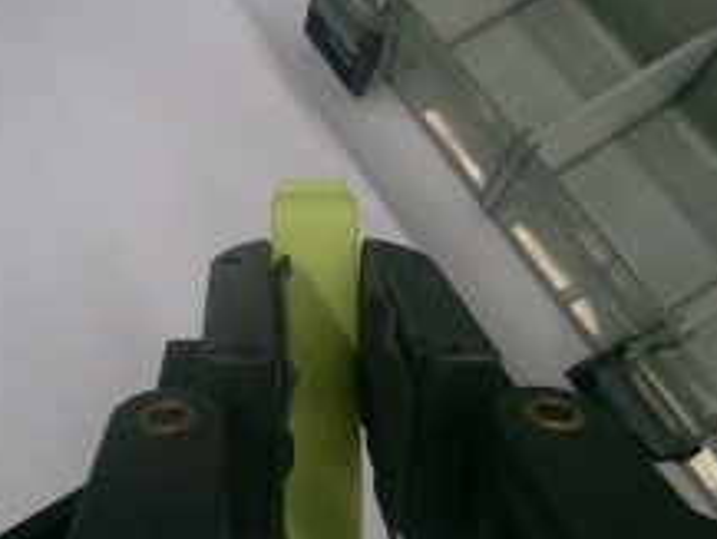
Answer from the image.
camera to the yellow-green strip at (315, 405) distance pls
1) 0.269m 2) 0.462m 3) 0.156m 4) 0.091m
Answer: 4
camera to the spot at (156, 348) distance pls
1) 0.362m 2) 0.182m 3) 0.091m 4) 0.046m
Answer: 2
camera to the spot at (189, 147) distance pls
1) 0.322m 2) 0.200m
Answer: 2
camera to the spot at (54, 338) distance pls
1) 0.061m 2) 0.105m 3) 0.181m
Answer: 3
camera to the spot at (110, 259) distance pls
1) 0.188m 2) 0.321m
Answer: 1
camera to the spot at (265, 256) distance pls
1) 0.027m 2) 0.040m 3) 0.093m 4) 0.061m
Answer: 3
